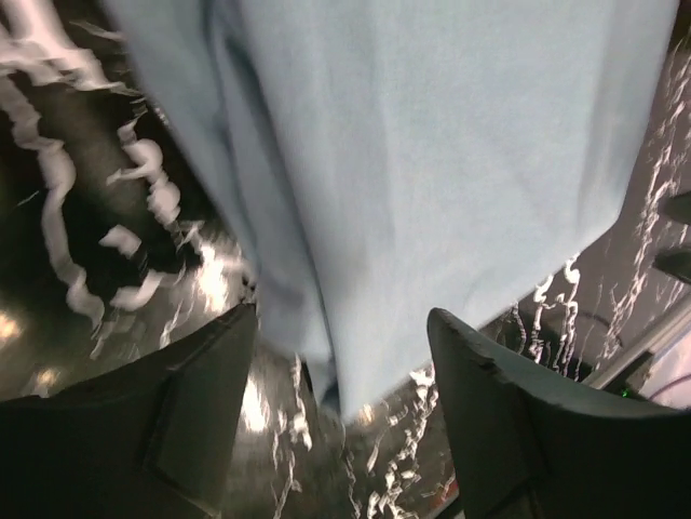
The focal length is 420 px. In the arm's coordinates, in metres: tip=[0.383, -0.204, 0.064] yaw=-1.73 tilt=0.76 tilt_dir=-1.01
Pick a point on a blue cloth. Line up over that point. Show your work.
Blue cloth: pixel (404, 157)
Where the gripper would land: (322, 304)
Gap right in the image ~ 0.036 m
Gap up in the image ~ 0.051 m
Image right, in the arm's axes = (cos(yaw), sin(yaw)) = (cos(-1.73), sin(-1.73)) = (-0.159, -0.987)
Image up, in the arm's axes = (-sin(yaw), cos(yaw)) = (0.987, -0.159)
Move = gap right * image right + gap up * image up = 0.036 * (-0.159, -0.987) + 0.051 * (0.987, -0.159) = (0.045, -0.044) m
New position = tip + move = (0.383, -0.204) + (0.045, -0.044) = (0.428, -0.248) m
Distance to move = sqrt(0.045**2 + (-0.044)**2) = 0.063 m
Lined up already (within 0.02 m)? 0.063 >= 0.02, so no
